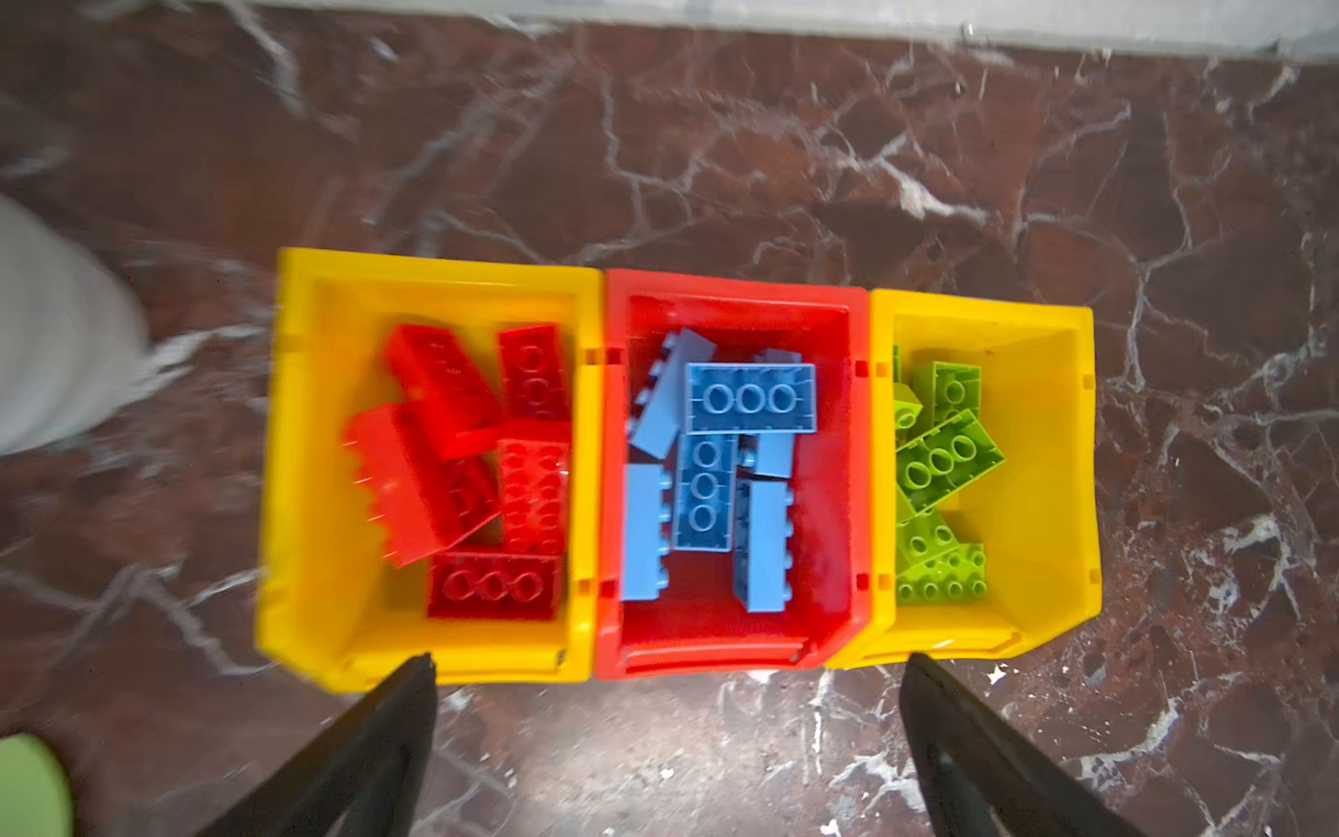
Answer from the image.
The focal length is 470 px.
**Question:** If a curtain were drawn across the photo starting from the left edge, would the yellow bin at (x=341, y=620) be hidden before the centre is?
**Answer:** yes

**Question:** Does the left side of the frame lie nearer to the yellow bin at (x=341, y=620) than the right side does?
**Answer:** yes

